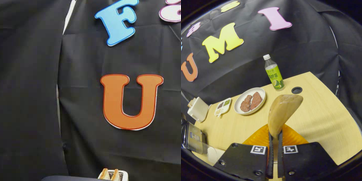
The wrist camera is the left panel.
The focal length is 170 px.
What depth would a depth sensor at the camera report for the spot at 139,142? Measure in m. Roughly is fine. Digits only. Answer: 0.72
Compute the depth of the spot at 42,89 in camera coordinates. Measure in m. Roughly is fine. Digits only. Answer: 0.90
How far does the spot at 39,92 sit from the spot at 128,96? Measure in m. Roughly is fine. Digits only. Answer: 0.47
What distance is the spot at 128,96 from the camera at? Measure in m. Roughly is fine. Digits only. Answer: 0.78
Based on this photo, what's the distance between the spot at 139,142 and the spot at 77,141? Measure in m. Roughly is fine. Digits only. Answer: 0.37
